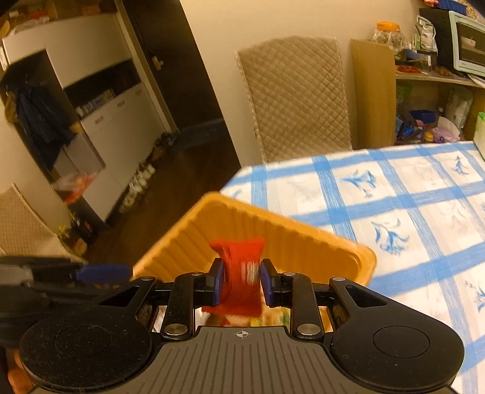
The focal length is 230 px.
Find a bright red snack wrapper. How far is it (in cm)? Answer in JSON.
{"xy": [239, 272], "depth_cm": 13.5}
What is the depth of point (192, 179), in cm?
193.5
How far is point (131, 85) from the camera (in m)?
2.18
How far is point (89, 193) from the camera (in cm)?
157.5
